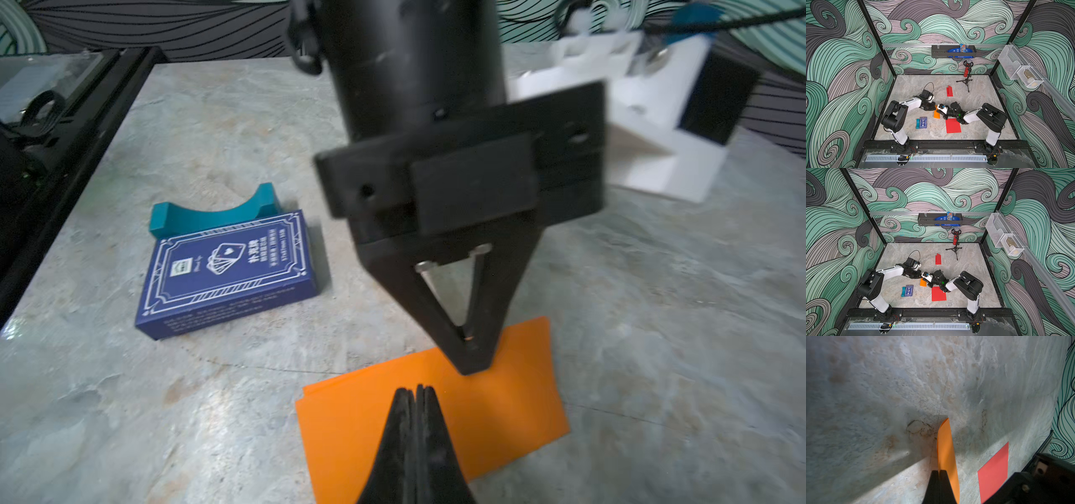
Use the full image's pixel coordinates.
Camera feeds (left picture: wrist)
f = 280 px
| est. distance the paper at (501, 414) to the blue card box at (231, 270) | 17 centimeters |
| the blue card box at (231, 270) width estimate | 6 centimeters |
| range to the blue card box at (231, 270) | 17 centimeters |
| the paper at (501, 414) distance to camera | 14 centimeters |
